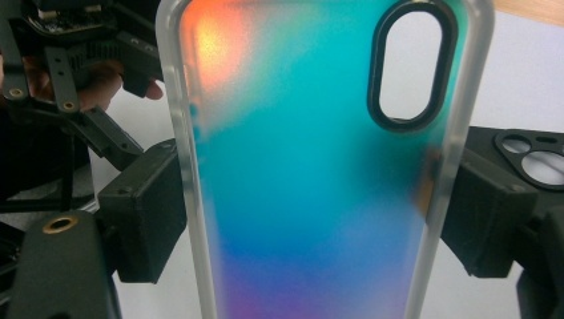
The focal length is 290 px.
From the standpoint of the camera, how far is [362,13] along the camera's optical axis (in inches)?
2.66

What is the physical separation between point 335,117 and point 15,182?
1550 mm

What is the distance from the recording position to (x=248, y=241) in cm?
8.9

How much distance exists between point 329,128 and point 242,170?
0.088 feet

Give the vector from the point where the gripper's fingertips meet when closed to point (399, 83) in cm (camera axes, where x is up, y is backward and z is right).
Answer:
(8.7, -19.0, 11.5)

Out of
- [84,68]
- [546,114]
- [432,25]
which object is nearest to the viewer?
[84,68]

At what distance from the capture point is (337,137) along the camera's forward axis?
7.8 centimetres

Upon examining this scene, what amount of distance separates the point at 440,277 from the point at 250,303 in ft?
0.471

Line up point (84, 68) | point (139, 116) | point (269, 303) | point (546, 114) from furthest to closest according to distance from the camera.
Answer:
point (139, 116), point (546, 114), point (84, 68), point (269, 303)

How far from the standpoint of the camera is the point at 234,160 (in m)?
0.081

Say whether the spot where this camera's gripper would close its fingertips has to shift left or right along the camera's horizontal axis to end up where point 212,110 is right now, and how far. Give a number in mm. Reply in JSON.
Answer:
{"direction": "left", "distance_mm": 27}

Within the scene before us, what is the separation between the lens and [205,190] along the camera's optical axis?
0.084 m

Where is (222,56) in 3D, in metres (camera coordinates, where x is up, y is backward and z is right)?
(0.026, -0.072, -0.015)

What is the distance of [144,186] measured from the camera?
0.067m

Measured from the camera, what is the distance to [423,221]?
8.5cm

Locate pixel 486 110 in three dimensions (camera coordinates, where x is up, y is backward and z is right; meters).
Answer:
(0.043, -0.254, 0.181)

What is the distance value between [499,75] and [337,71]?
28.6 cm

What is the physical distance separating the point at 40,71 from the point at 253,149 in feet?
0.574

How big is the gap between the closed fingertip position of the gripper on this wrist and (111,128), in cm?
11.2

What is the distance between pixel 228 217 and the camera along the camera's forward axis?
0.086 metres

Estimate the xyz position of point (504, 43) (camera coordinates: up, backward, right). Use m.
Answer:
(0.121, -0.298, 0.232)

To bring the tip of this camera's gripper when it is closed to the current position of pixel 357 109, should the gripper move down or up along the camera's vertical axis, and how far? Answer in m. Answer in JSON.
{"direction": "up", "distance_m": 0.019}

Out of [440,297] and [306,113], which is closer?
[306,113]

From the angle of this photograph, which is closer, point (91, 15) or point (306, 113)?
point (306, 113)

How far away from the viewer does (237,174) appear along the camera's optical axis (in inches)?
3.23

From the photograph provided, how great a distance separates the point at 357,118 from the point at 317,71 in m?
0.016

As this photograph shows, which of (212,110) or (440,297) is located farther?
(440,297)
